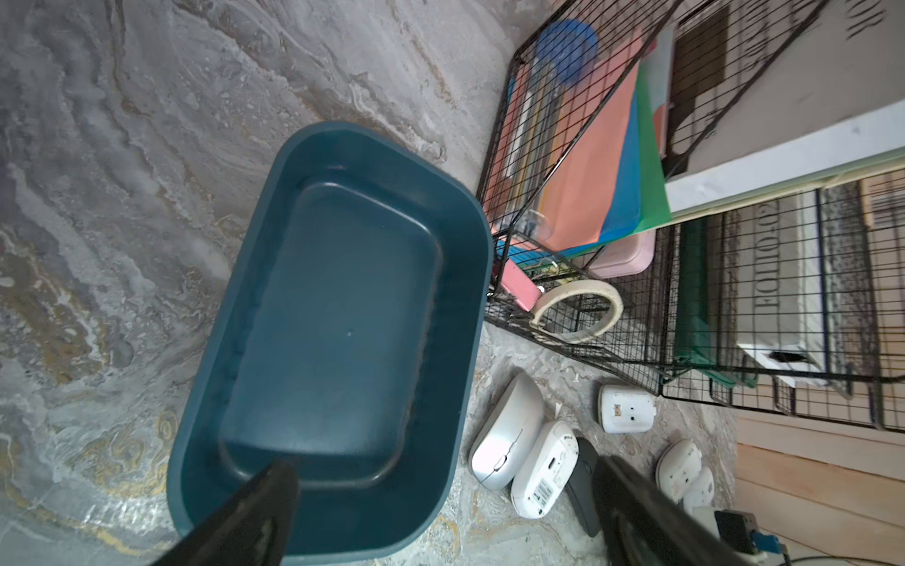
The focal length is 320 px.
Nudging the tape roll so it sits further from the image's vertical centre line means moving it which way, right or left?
right
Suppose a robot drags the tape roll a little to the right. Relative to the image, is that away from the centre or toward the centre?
away from the centre
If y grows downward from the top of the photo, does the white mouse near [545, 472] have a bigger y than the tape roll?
yes
